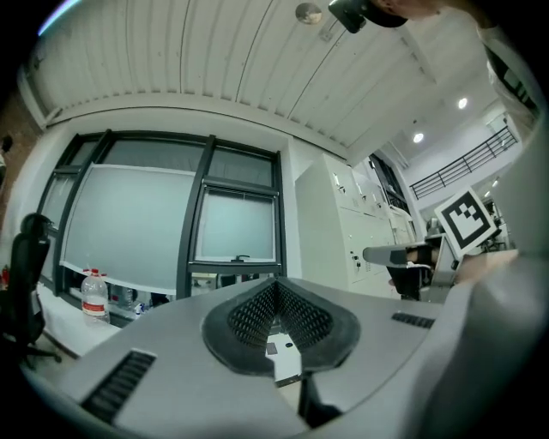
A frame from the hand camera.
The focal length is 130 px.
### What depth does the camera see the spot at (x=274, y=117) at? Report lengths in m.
Approximately 1.46 meters

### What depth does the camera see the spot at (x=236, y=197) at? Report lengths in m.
Approximately 1.37 meters

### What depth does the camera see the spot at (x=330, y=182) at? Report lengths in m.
Approximately 0.79 meters

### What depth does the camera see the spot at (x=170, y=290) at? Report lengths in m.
Approximately 0.82 meters

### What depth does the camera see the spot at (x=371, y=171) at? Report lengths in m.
Approximately 2.41 meters

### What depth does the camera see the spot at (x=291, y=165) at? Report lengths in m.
Approximately 1.37 meters

